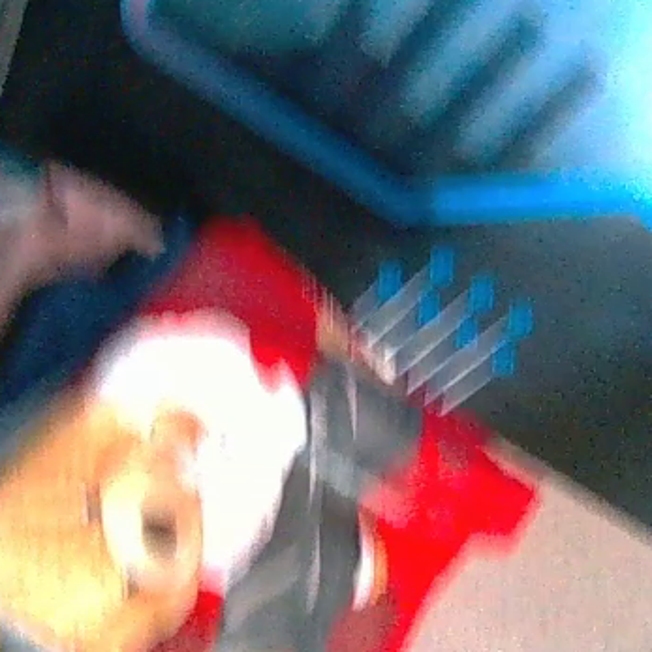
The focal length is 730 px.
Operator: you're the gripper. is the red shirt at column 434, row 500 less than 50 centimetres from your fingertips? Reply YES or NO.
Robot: YES
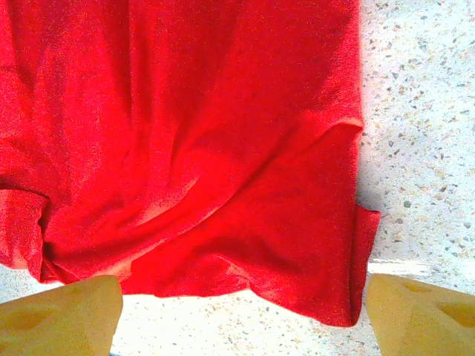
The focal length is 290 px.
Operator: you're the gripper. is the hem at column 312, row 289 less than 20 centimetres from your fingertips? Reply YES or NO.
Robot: YES
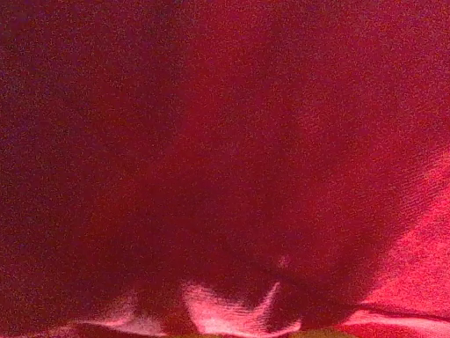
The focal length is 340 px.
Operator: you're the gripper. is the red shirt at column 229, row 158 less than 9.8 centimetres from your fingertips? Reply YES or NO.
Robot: YES
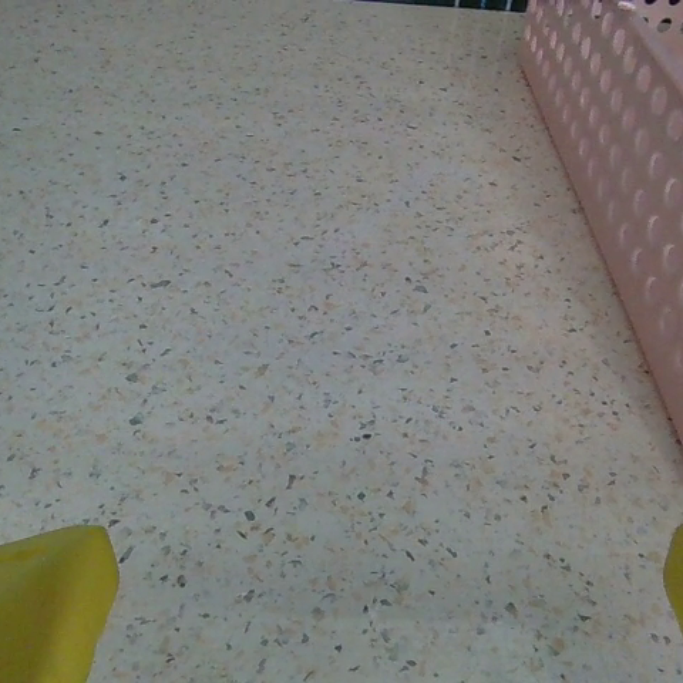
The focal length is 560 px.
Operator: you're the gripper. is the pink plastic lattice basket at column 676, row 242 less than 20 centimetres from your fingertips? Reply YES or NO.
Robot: YES
